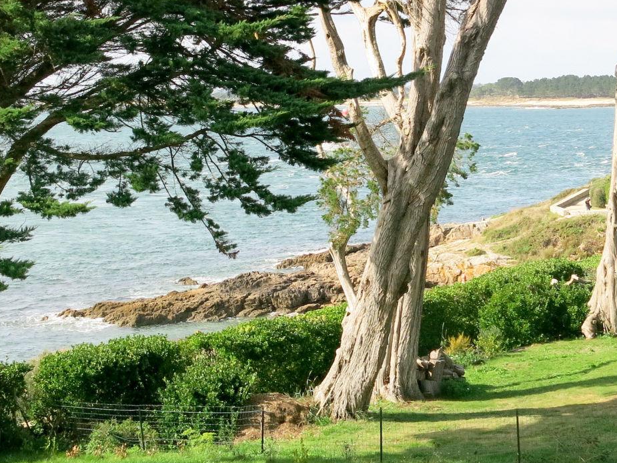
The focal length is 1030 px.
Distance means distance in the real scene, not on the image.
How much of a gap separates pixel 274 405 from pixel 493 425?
11.7ft

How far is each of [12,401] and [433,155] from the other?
26.3 ft

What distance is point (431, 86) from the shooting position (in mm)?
17459

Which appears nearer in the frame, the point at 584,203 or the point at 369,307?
the point at 369,307

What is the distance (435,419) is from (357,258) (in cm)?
2509

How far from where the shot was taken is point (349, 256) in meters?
43.2

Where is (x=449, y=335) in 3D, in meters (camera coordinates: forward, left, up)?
(24.30, -3.16, -2.34)

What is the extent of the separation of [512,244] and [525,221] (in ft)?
13.3

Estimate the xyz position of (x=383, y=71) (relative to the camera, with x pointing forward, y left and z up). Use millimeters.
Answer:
(17936, -1285, 2769)

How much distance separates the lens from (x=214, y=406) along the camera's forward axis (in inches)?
669

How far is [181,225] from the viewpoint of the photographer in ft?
219

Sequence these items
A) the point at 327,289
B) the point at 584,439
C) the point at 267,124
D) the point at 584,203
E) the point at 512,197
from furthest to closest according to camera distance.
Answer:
1. the point at 512,197
2. the point at 584,203
3. the point at 327,289
4. the point at 584,439
5. the point at 267,124

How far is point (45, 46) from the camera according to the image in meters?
11.0

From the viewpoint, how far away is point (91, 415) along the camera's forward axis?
56.5ft

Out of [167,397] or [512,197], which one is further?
[512,197]

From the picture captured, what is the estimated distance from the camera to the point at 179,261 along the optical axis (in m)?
49.5

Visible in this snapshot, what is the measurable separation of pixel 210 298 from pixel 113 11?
2426 cm

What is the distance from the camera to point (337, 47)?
58.5ft

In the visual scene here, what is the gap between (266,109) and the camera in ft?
38.9

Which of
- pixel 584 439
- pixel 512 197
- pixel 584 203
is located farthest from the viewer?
pixel 512 197

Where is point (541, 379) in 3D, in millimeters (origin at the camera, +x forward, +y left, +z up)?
(21322, -4556, -2869)

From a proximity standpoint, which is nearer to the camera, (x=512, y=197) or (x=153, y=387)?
(x=153, y=387)

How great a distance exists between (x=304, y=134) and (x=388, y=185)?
5122mm
